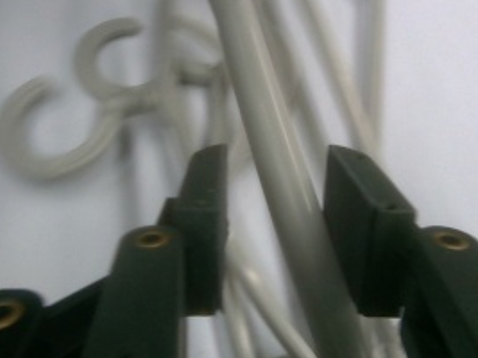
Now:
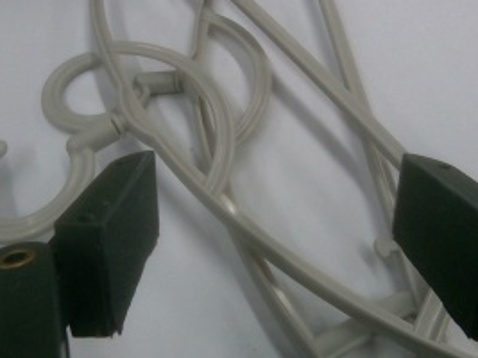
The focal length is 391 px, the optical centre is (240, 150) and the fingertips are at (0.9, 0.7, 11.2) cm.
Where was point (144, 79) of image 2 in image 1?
[180, 65]
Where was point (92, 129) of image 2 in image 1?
[117, 102]
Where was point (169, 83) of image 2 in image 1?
[203, 76]
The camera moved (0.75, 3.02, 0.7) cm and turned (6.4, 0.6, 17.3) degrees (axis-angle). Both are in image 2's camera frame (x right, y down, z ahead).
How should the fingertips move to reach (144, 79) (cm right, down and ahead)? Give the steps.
Match in image 1: (180, 65)
Lens distortion: small
With the camera's turn undone = (180, 65) rotated by (-6.4, -0.6, -17.3) degrees = (161, 131)
Disparity in y = 131 - 79 = 52 px
Pixels from centre = 131 - 150 = -19 px
Depth = (focal length * move down - pixels from centre * move ahead) / disparity = (391 * 3.02 - (-19) * 0.7) / 52 = (1180.82 - (-13.3)) / 52 = 1194.12 / 52 = 23.0 cm
Right of the camera = (x - centre x) * depth / focal length = (144 - 240) * 23.0 / 391 = -5.6 cm
Down from the camera = (y - centre y) * depth / focal length = (79 - 150) * 23.0 / 391 = -4.2 cm
From the fingertips = (right, down, depth) - fingertips = (-5.6, -4.2, 23.0) - (0.9, 0.7, 11.2) = (-6.5, -4.9, 11.8) cm
Between the fingers? no
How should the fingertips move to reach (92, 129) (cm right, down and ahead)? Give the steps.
Match in image 1: (117, 102)
Lens distortion: small
With the camera's turn undone = (117, 102) rotated by (-6.4, -0.6, -17.3) degrees = (111, 184)
Disparity in y = 184 - 129 = 55 px
Pixels from centre = 184 - 150 = 34 px
Depth = (focal length * move down - pixels from centre * move ahead) / disparity = (391 * 3.02 - 34 * 0.7) / 55 = (1180.82 - 23.8) / 55 = 1157.02 / 55 = 21.0 cm
Right of the camera = (x - centre x) * depth / focal length = (92 - 240) * 21.0 / 391 = -7.9 cm
Down from the camera = (y - centre y) * depth / focal length = (129 - 150) * 21.0 / 391 = -1.1 cm
From the fingertips = (right, down, depth) - fingertips = (-7.9, -1.1, 21.0) - (0.9, 0.7, 11.2) = (-8.8, -1.8, 9.8) cm
Between the fingers? no
